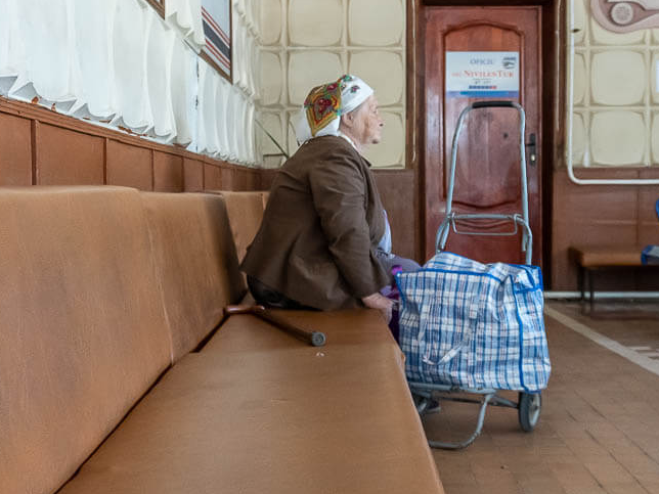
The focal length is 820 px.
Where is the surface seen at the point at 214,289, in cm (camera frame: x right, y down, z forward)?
(-36, 13, 258)

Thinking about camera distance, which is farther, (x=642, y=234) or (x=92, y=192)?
(x=642, y=234)

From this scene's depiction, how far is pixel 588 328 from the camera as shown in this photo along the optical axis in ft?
16.0

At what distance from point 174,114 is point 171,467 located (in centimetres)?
228

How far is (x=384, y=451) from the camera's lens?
3.90 feet

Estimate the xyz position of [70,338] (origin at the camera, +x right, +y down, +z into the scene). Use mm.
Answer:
(-367, 128, 1190)

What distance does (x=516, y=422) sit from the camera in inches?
113

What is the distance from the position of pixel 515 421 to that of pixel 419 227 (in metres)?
3.43

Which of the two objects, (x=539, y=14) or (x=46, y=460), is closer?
(x=46, y=460)

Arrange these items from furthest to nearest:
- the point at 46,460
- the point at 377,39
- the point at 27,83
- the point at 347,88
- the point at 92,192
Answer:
1. the point at 377,39
2. the point at 347,88
3. the point at 27,83
4. the point at 92,192
5. the point at 46,460

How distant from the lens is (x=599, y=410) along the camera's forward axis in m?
3.00

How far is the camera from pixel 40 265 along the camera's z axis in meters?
1.14

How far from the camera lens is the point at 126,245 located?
158cm

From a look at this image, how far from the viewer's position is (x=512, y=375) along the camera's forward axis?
253 centimetres

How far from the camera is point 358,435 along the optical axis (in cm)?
127

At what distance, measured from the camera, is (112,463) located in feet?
3.78

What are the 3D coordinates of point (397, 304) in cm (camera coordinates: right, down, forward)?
(24, 20, 281)

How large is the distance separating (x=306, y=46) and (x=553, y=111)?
192cm

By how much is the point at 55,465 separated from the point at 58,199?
1.33ft

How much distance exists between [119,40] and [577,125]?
4.34 m

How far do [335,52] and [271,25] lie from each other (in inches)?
20.1

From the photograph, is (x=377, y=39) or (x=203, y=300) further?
(x=377, y=39)

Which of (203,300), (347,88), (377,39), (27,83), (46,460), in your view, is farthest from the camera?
(377,39)
